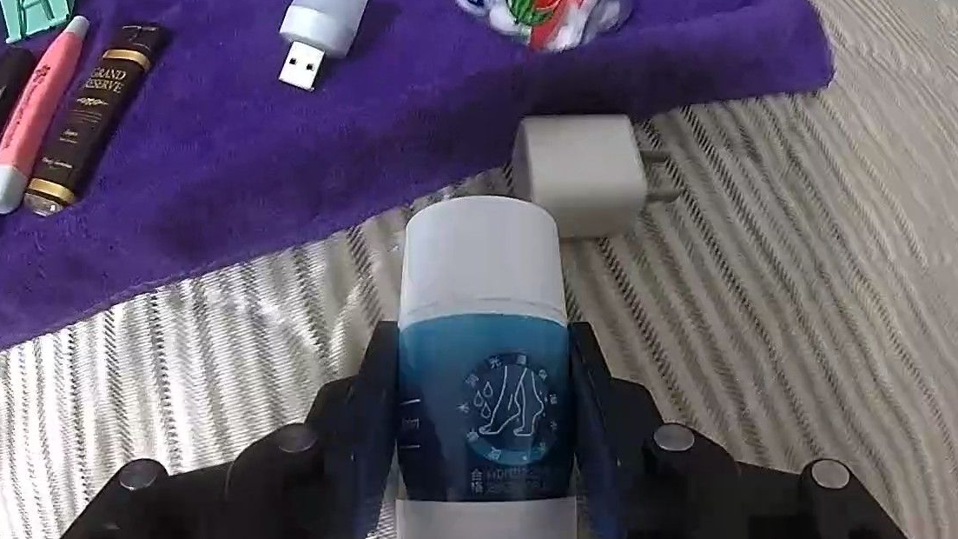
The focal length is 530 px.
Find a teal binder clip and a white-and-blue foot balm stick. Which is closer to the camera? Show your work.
Teal binder clip: at (54, 3), depth ≈ 17.1 cm
White-and-blue foot balm stick: at (488, 502), depth ≈ 8.2 cm
Comparison: 8.2 < 17.1
Answer: white-and-blue foot balm stick
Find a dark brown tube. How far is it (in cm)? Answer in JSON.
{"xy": [68, 160], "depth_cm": 13.2}
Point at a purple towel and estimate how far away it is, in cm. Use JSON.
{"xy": [222, 164], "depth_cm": 10.8}
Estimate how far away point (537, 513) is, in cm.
8.3
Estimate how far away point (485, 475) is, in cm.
8.4
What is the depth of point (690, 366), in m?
0.126
